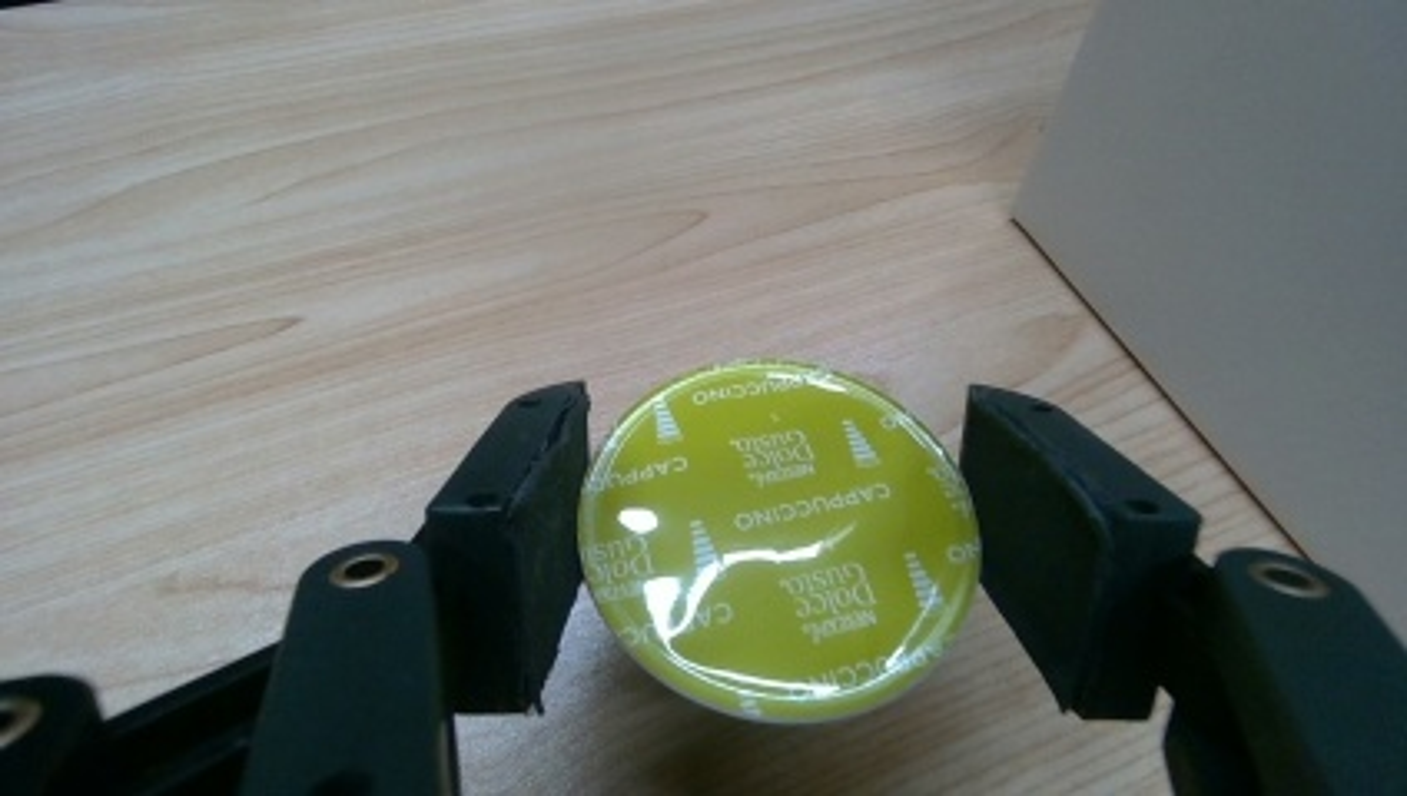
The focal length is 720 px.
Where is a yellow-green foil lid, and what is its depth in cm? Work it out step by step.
Pixel: (778, 525)
Edges: (582, 542), (977, 542)
Size in the image = 977 − 582 = 395 px
Physical size ≈ 4.6 cm
Distance from the camera = focal length × physical size / size in the image = 720 × 4.6 / 395 = 8.4 cm
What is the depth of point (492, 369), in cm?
15.4
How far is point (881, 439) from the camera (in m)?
0.091
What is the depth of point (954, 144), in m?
0.201
